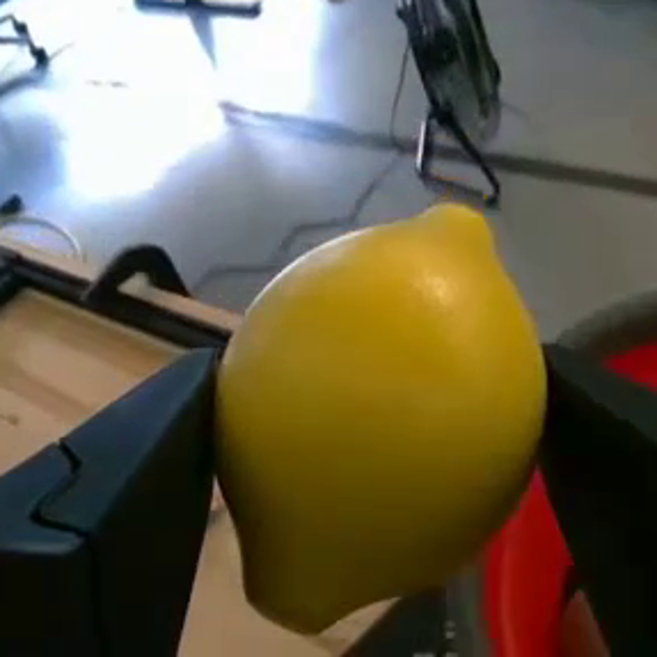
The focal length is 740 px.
(1) I'd like to know the width of the yellow lemon.
Solution: 0.041 meters
(2) Say the depth of the yellow lemon.
Solution: 0.084 meters
